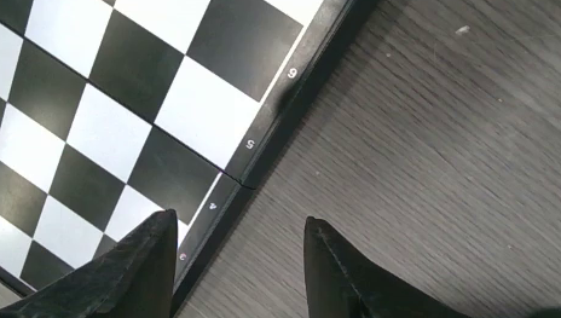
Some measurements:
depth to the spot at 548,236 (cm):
19
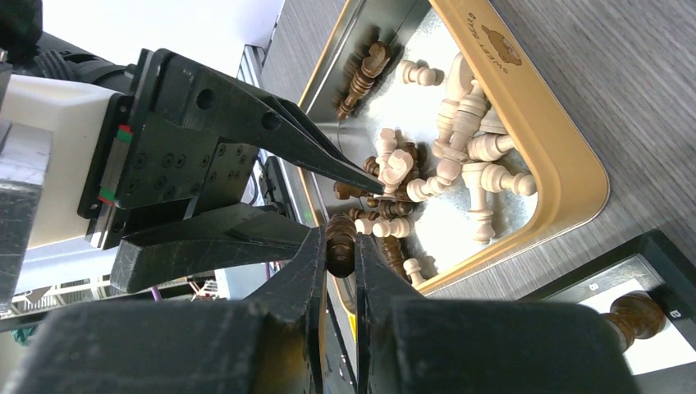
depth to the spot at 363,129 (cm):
32
